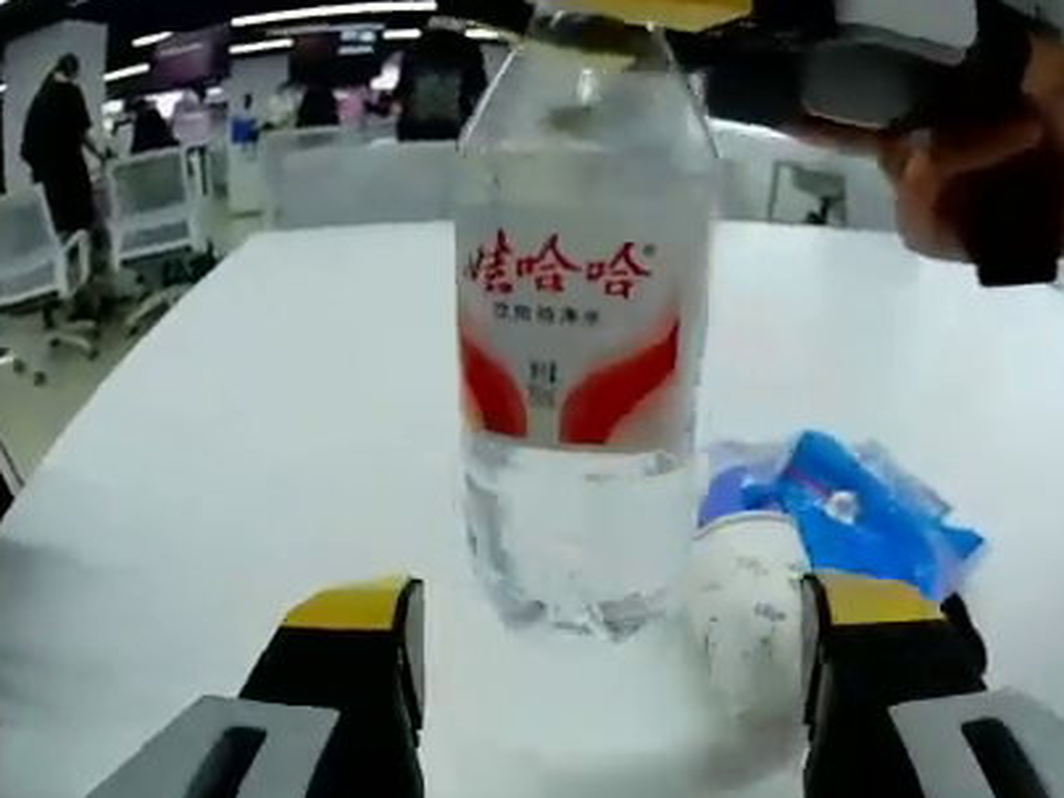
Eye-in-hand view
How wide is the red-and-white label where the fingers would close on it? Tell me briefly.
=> Approximately 4.7 cm.
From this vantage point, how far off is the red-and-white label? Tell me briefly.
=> The camera is 10.0 cm from the red-and-white label.
